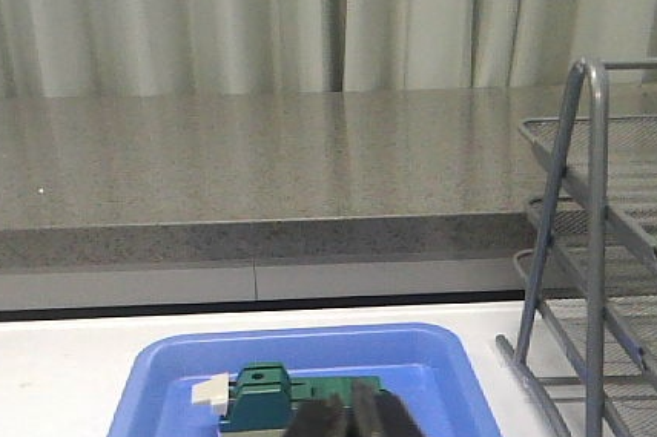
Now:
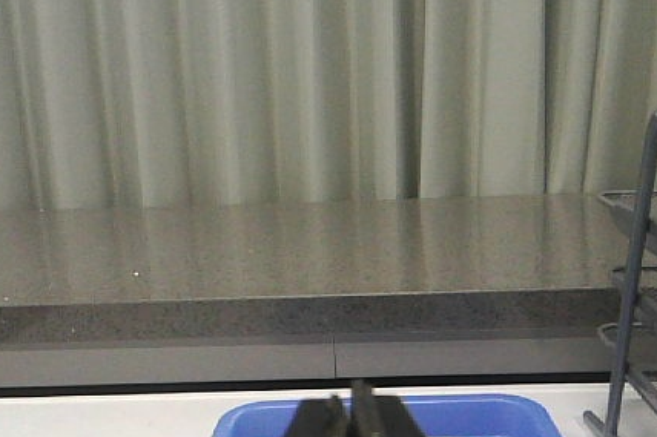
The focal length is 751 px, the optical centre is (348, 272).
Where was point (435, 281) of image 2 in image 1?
[357, 202]
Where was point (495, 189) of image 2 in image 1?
[421, 80]
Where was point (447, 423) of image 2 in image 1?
[365, 352]
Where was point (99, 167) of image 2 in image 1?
out of view
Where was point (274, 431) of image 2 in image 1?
[191, 364]
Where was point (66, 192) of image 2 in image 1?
out of view
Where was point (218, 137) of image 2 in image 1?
[126, 21]
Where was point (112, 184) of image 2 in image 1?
[11, 71]
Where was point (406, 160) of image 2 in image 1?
[329, 50]
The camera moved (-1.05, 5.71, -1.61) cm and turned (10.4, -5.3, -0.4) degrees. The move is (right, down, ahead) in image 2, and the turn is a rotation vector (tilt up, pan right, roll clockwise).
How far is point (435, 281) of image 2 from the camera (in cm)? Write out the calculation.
Match in image 1: (357, 202)
Lens distortion: small
Corrected for the turn = (357, 202) rotated by (-10.4, 5.3, 0.4) degrees = (427, 339)
Shift in y = 339 − 281 = 58 px
Pixels from centre = 339 − 272 = 67 px
Depth = (focal length × move down − pixels from centre × move ahead) / shift = (751 × 5.71 − 67 × (-1.61)) / 58 = (4288.21 − (-107.87)) / 58 = 4396.08 / 58 = 75.8 cm
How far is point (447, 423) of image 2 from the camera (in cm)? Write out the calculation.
Match in image 1: (365, 352)
Lens distortion: small
Corrected for the turn = (365, 352) rotated by (-10.4, 5.3, 0.4) degrees = (436, 496)
Shift in y = 496 − 423 = 73 px
Pixels from centre = 496 − 272 = 224 px
Depth = (focal length × move down − pixels from centre × move ahead) / shift = (751 × 5.71 − 224 × (-1.61)) / 73 = (4288.21 − (-360.64)) / 73 = 4648.85 / 73 = 63.7 cm
